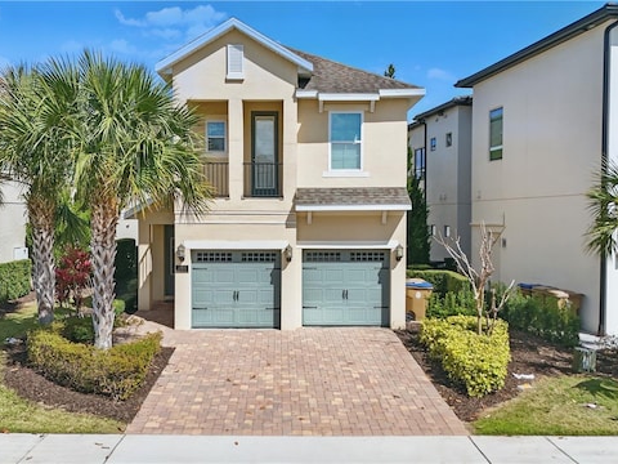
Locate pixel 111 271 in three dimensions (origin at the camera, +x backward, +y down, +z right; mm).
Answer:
(-10465, 820, -4132)

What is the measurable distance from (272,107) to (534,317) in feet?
32.1

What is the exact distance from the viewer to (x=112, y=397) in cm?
929

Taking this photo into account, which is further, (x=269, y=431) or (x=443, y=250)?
(x=443, y=250)

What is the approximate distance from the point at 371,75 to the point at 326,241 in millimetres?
5364

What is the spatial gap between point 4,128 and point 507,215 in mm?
16488

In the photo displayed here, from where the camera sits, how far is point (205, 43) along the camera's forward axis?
14.3 m

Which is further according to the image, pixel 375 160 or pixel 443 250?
pixel 443 250

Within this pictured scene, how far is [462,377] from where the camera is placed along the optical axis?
10272mm

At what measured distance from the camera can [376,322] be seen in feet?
50.9

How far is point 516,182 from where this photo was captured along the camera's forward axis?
18.8 metres

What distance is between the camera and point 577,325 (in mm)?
13693

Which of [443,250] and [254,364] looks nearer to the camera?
[254,364]

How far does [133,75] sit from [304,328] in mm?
8647

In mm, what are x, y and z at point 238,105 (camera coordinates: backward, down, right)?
(-14659, -3662, -2033)

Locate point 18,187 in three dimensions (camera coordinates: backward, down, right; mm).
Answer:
(-20287, -1820, -11884)

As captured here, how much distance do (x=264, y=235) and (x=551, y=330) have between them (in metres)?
8.25

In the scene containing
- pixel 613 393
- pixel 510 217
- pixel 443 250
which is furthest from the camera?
pixel 443 250

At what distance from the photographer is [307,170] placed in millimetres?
15380

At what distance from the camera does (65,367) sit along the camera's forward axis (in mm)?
9557

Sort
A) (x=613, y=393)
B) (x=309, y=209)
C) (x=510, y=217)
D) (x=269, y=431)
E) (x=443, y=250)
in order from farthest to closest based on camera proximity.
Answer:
(x=443, y=250), (x=510, y=217), (x=309, y=209), (x=613, y=393), (x=269, y=431)

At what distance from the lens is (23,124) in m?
9.72

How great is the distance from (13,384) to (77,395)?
1.51 metres
